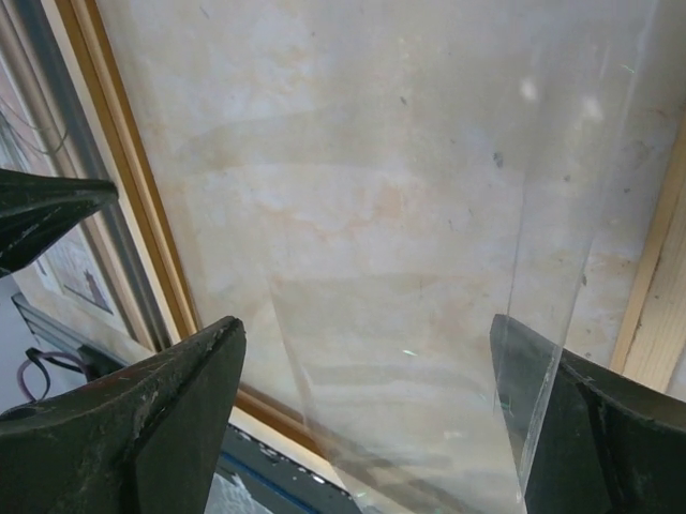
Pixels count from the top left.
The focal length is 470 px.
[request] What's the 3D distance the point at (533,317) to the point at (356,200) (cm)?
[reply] Between the point at (533,317) and the point at (356,200), the distance is 9.7 cm.
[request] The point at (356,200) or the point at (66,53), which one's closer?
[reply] When the point at (66,53) and the point at (356,200) are compared by distance to the camera, the closer is the point at (356,200).
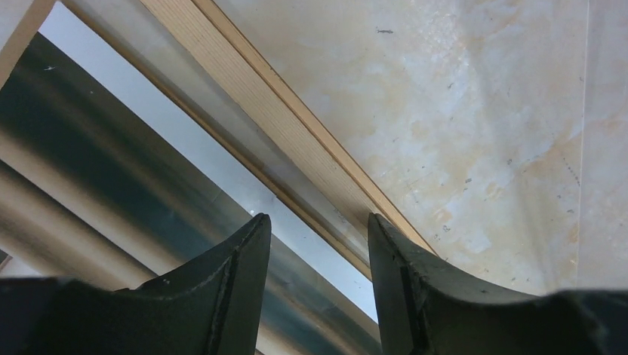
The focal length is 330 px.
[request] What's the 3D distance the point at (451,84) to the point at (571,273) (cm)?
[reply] Between the point at (451,84) and the point at (571,273), the distance is 13.3 cm.
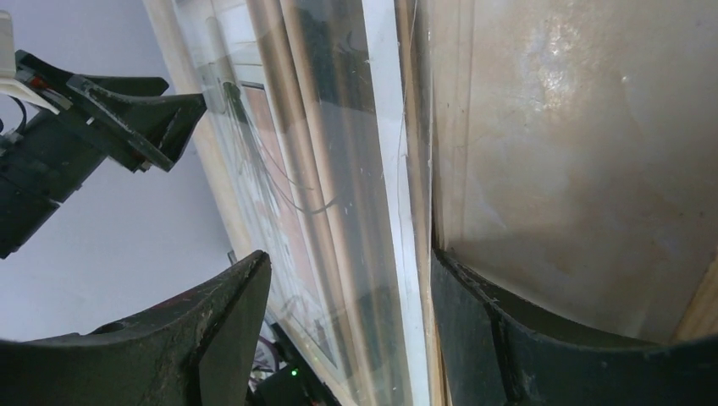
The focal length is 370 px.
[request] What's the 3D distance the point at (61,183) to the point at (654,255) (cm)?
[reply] Between the point at (61,183) and the point at (654,255), the distance is 37.4 cm.
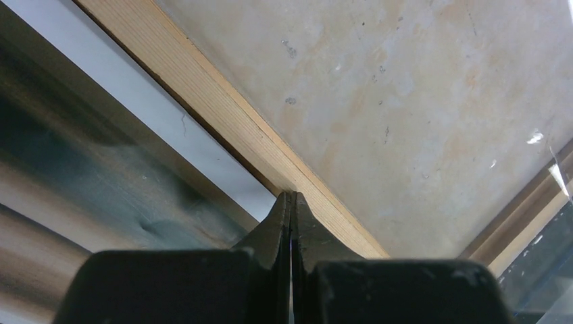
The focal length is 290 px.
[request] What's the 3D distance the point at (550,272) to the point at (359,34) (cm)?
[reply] Between the point at (550,272) and the point at (359,34), the distance is 35.6 cm.
